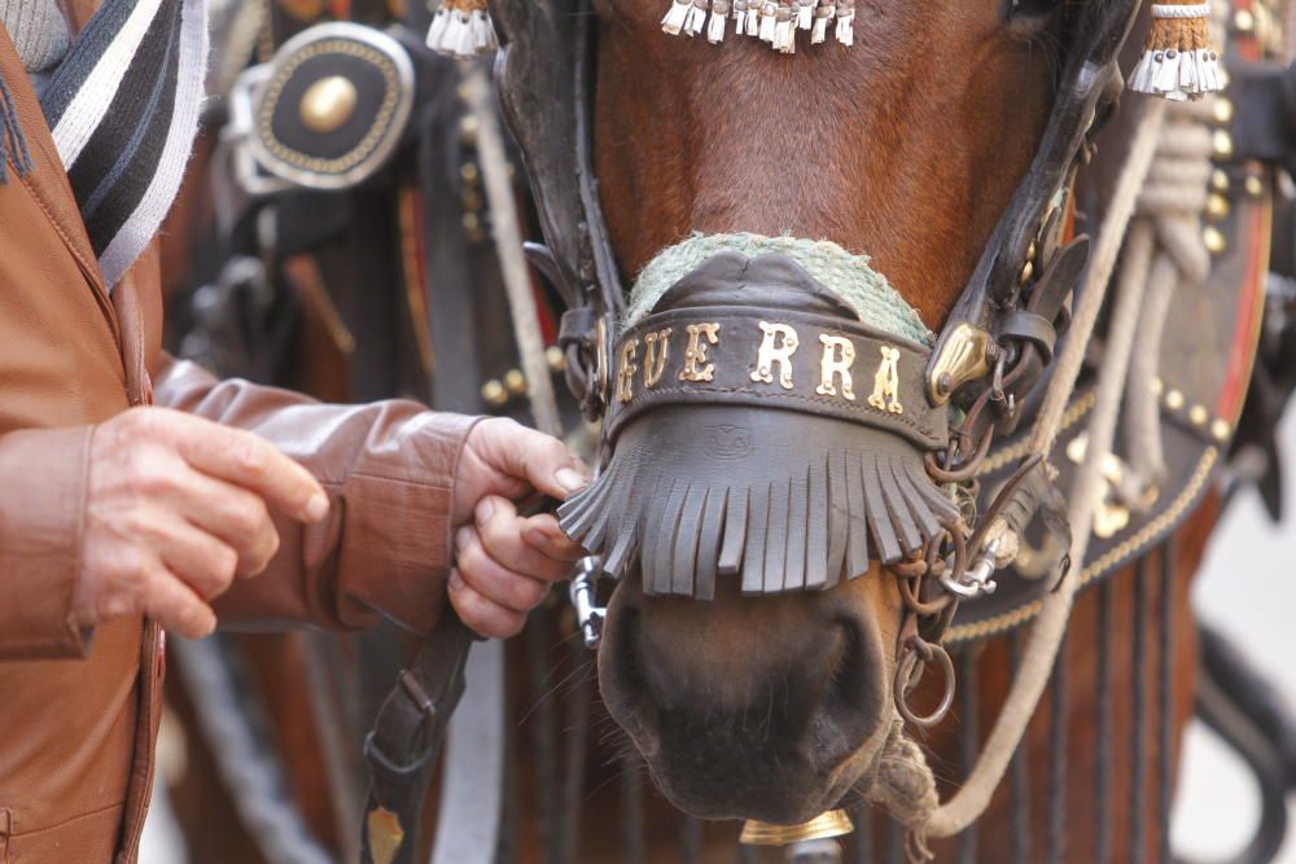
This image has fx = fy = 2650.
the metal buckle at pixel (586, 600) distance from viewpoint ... 1.65 metres.
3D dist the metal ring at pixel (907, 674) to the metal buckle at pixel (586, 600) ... 0.22 metres.
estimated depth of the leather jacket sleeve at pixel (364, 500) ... 1.67 metres.
